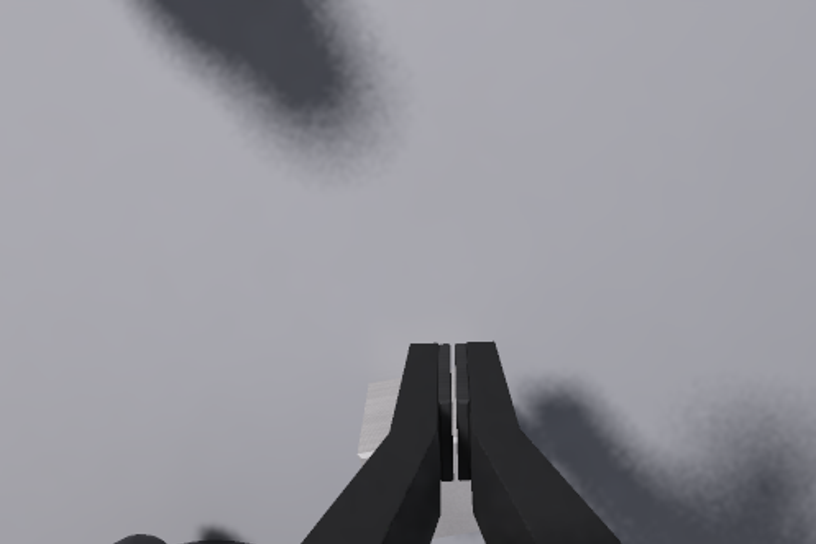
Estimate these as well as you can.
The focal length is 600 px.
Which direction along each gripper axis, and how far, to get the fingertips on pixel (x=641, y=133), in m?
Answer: The gripper-frame move from the fingertips to pixel (x=641, y=133) is 0.052 m right, 0.041 m up and 0.057 m forward.
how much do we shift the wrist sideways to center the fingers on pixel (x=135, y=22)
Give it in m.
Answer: The off-center distance of pixel (x=135, y=22) from the gripper centerline is 0.077 m left.
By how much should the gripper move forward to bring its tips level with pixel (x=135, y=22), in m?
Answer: Only counting the approach direction, pixel (x=135, y=22) is forward of the fingertip plane by 0.055 m.
